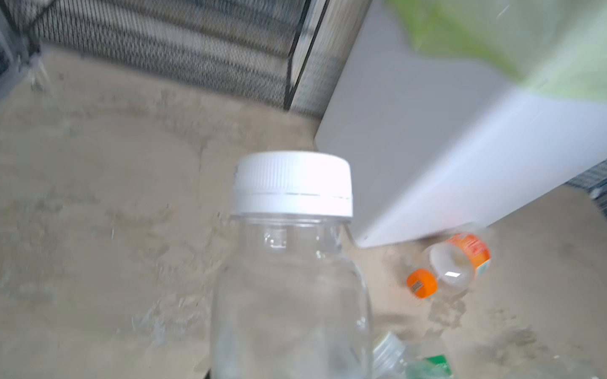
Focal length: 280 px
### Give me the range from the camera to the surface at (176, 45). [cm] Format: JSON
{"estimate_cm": 43.4}

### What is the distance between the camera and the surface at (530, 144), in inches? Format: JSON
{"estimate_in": 9.9}

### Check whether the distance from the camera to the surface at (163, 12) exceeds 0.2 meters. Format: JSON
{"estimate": true}

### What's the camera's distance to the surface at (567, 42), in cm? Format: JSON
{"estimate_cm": 17.6}

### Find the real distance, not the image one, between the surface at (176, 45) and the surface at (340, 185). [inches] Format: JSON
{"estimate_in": 18.3}

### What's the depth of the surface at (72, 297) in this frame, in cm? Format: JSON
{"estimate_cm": 25.4}

